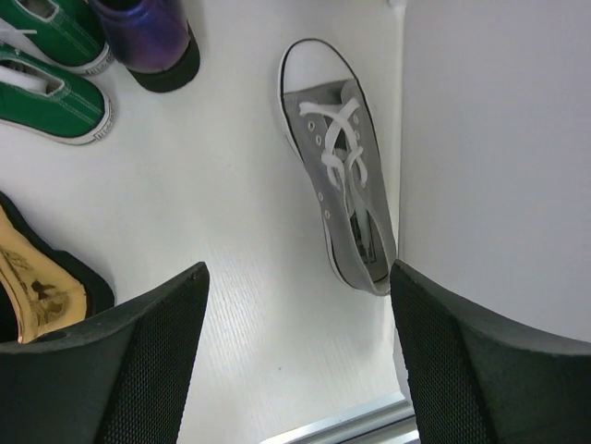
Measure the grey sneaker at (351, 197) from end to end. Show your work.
Physical size ≈ 24.9 cm
Edge pixels: (301, 40), (382, 294)
Size in pixels = √((382 - 301)² + (294 - 40)²) = 267 px
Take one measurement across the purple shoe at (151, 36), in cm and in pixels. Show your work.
Physical size ≈ 7.0 cm
Edge pixels: (112, 52), (187, 23)
Size in pixels = √((187 - 112)² + (52 - 23)²) = 80 px
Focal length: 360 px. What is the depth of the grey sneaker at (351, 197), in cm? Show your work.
Distance = focal length · physical size / size in pixels = 360 · 24.9 / 267 = 33.6 cm
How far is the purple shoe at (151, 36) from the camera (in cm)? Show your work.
Distance = focal length · physical size / size in pixels = 360 · 7.0 / 80 = 31.5 cm
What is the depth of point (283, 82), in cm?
34.3
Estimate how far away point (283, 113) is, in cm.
37.7
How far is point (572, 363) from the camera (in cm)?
4.8
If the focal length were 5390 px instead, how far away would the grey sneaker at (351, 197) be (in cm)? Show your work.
Distance = focal length · physical size / size in pixels = 5390 · 24.9 / 267 = 502.7 cm
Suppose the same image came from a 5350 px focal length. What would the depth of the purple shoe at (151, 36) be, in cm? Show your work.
Distance = focal length · physical size / size in pixels = 5350 · 7.0 / 80 = 468.1 cm
